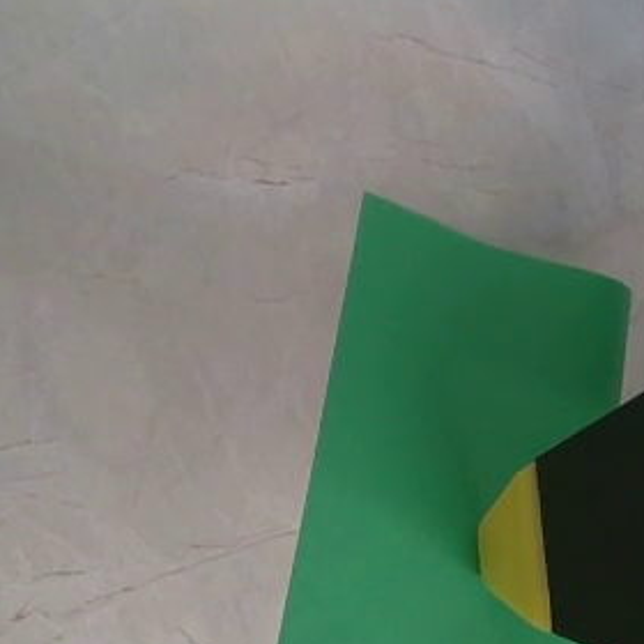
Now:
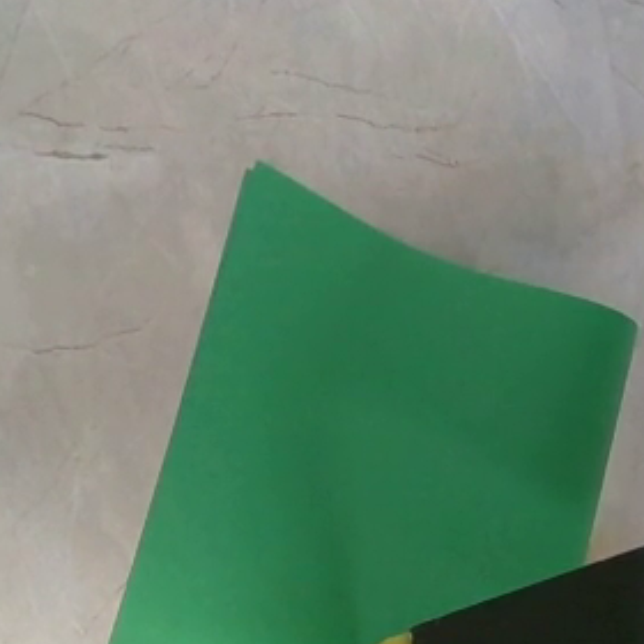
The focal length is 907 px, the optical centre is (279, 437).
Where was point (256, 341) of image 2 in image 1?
[381, 303]
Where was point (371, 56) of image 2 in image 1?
[437, 122]
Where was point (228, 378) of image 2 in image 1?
[365, 326]
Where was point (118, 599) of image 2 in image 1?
[308, 466]
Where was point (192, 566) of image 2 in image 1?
[351, 450]
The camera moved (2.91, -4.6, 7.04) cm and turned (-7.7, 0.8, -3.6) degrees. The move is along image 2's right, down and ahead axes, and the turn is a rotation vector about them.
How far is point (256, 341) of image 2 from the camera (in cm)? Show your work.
Match in image 1: (381, 303)
Lens distortion: small
Without the rotation = (381, 303) rotated by (7.7, -0.8, 3.6) degrees = (383, 182)
Shift in y = 182 − 341 = -159 px
Pixels from centre = 182 − 437 = -255 px
Depth = (focal length × move down − pixels from centre × move ahead) / shift = (907 × (-4.6) − (-255) × 7.04) / (-159) = (-4172.2 − (-1795.2)) / (-159) = -2377 / (-159) = 14.9 cm
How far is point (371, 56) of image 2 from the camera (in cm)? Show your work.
Match in image 1: (437, 122)
Lens distortion: small
Without the rotation = (437, 122) rotated by (7.7, -0.8, 3.6) degrees = (457, -10)
Shift in x = 457 − 371 = 86 px
Pixels from centre = 457 − 279 = 178 px
Depth = (focal length × move right − pixels from centre × move ahead) / shift = (907 × 2.91 − 178 × 7.04) / 86 = (2639.37 − 1253.12) / 86 = 1386.25 / 86 = 16.1 cm
